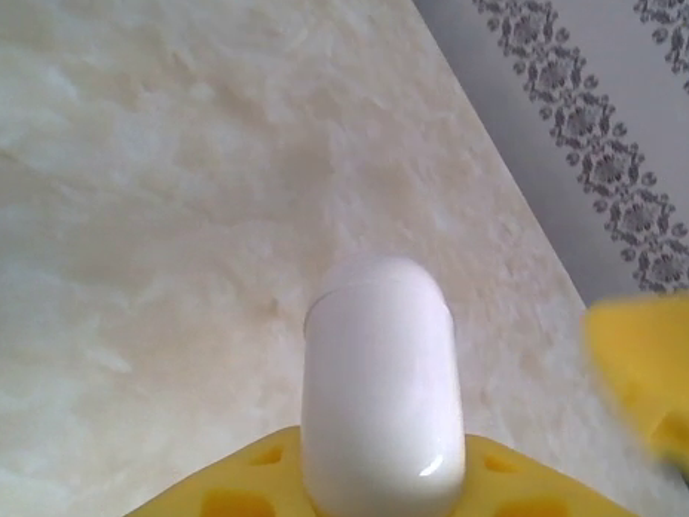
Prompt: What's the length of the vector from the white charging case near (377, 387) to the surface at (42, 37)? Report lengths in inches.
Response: 10.8

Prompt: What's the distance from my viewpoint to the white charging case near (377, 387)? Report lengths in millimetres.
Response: 68

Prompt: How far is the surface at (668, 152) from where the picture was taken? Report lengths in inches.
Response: 22.1

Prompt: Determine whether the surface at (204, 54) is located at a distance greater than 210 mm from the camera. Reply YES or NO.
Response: YES

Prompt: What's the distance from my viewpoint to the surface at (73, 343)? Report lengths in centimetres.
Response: 21.9

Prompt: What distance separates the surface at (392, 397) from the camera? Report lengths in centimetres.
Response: 6.7

